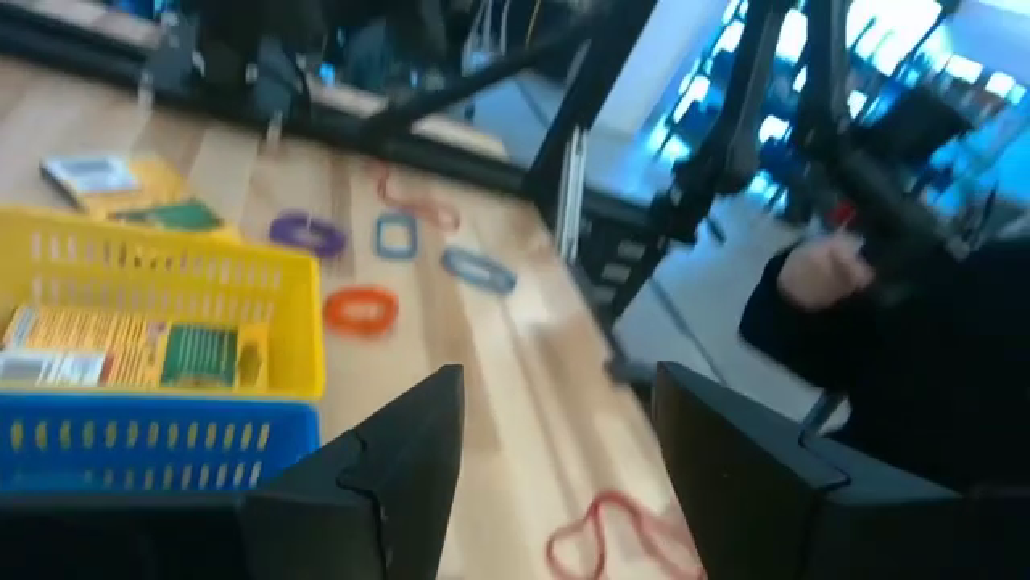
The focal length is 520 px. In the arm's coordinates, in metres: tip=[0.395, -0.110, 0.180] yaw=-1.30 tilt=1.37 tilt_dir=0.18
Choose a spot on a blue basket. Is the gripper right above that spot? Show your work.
Blue basket: pixel (90, 443)
Spot straight below the gripper: below the image
Gap right in the image ≈ -0.132 m
Gap up in the image ≈ 0.058 m
Image right, in the arm's axes = (cos(yaw), sin(yaw)) = (cos(-1.30), sin(-1.30)) = (0.267, -0.964)
Image up, in the arm's axes = (-sin(yaw), cos(yaw)) = (0.964, 0.267)
Move = gap right · image right + gap up · image up = -0.132 · (0.267, -0.964) + 0.058 · (0.964, 0.267) = (0.021, 0.143) m
New position = tip + move = (0.395, -0.110) + (0.021, 0.143) = (0.416, 0.033) m
Distance to move = √(0.021² + 0.143²) = 0.145 m
Lined up (within 0.02 m)? 0.145 ≥ 0.02, so no
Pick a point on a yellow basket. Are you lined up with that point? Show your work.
Yellow basket: pixel (190, 279)
Spot straight below the gripper: below the image
Gap right in the image ≈ -0.154 m
Gap up in the image ≈ 0.178 m
Image right, in the arm's axes = (cos(yaw), sin(yaw)) = (cos(-1.30), sin(-1.30)) = (0.267, -0.964)
Image up, in the arm's axes = (-sin(yaw), cos(yaw)) = (0.964, 0.267)
Move = gap right · image right + gap up · image up = -0.154 · (0.267, -0.964) + 0.178 · (0.964, 0.267) = (0.130, 0.196) m
New position = tip + move = (0.395, -0.110) + (0.130, 0.196) = (0.525, 0.086) m
Distance to move = √(0.130² + 0.196²) = 0.235 m
Lined up (within 0.02 m)? 0.235 ≥ 0.02, so no
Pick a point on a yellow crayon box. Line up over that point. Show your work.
Yellow crayon box: pixel (73, 347)
Spot straight below the gripper: below the image
Gap right in the image ≈ -0.179 m
Gap up in the image ≈ 0.120 m
Image right, in the arm's axes = (cos(yaw), sin(yaw)) = (cos(-1.30), sin(-1.30)) = (0.267, -0.964)
Image up, in the arm's axes = (-sin(yaw), cos(yaw)) = (0.964, 0.267)
Move = gap right · image right + gap up · image up = -0.179 · (0.267, -0.964) + 0.120 · (0.964, 0.267) = (0.068, 0.205) m
New position = tip + move = (0.395, -0.110) + (0.068, 0.205) = (0.463, 0.095) m
Distance to move = √(0.068² + 0.205²) = 0.216 m
Lined up before the move (within 0.02 m)? 0.216 ≥ 0.02, so no
